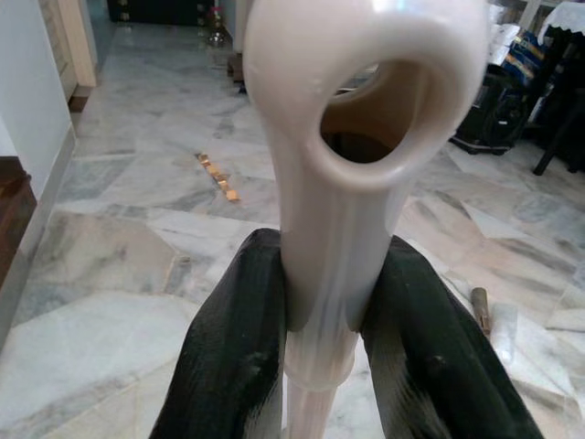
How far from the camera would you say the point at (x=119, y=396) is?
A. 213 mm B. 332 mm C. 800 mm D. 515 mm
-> C. 800 mm
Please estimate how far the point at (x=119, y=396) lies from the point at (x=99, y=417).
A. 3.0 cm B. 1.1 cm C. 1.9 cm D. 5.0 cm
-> D. 5.0 cm
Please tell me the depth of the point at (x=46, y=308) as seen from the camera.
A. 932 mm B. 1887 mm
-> A. 932 mm
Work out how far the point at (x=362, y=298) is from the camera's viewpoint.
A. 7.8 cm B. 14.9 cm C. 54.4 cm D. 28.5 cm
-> A. 7.8 cm
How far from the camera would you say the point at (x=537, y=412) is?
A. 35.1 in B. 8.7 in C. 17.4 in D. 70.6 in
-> A. 35.1 in
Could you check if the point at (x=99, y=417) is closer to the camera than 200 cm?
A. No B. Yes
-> B. Yes
